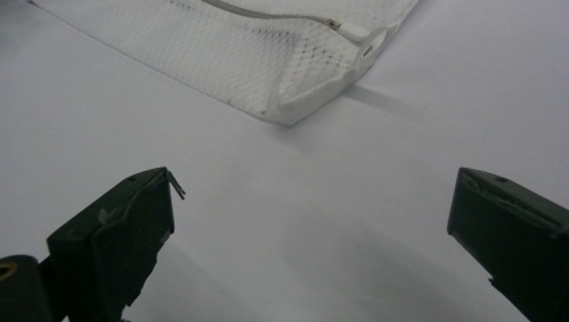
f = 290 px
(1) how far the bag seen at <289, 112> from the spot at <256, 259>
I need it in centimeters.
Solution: 8.4 cm
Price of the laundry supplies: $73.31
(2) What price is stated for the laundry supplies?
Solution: The stated price is $73.31.
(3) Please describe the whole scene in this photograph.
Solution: A white mesh item with a zip lies at the top of the view on a plain, pale surface. Two dark gripper fingers extend in from the lower left and right edges, with an empty area between them.
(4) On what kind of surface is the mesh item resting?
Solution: A plain, whitish surface
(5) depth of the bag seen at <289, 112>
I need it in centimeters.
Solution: 17.2 cm
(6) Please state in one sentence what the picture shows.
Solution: The picture shows a white, zipped mesh item on a pale surface, with the dark fingers of a gripper at either side.
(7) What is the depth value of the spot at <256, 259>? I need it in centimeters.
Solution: 14.0 cm
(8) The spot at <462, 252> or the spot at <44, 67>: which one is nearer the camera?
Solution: the spot at <462, 252>
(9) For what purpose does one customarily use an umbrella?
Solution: An umbrella is customarily used to keep oneself dry in the rain.
